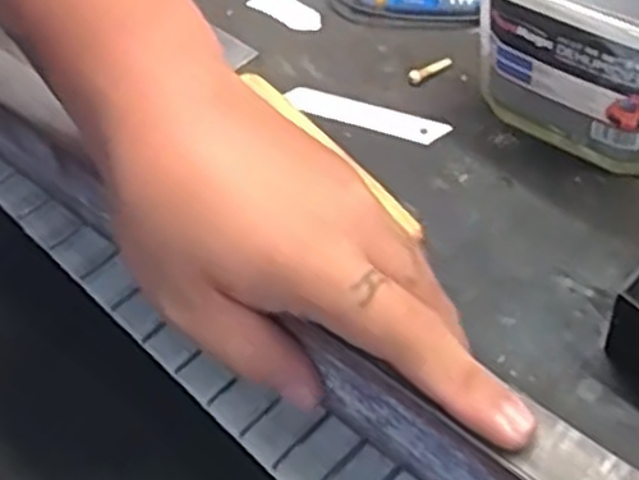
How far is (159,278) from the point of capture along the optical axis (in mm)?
314

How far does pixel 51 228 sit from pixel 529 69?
0.259 metres

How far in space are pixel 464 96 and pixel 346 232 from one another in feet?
0.810

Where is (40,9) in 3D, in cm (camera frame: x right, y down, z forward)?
(-10.2, -8.4, 31.7)

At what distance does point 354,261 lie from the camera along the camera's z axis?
0.996 feet

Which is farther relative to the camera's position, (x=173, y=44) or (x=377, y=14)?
(x=377, y=14)

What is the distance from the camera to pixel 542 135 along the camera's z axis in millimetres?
489

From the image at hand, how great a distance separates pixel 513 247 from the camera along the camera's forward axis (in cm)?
44.6

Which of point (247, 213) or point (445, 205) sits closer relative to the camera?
point (247, 213)

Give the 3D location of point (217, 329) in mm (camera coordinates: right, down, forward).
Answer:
(-36, 31, 316)

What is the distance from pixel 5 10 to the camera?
330 millimetres

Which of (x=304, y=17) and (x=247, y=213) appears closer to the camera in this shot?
(x=247, y=213)

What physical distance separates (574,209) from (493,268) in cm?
6.3

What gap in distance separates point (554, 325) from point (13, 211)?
273mm

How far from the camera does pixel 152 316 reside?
0.398 meters

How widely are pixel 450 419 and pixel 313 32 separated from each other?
349 millimetres

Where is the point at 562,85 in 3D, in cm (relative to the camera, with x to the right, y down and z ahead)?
(12.7, -8.0, 45.0)

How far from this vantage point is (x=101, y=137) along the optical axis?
12.54 inches

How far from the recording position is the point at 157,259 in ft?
1.025

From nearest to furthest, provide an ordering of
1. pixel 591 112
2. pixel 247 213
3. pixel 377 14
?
1. pixel 247 213
2. pixel 591 112
3. pixel 377 14

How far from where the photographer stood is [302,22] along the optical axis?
58.7cm

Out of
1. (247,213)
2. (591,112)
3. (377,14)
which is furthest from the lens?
(377,14)

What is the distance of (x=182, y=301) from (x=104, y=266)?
118mm
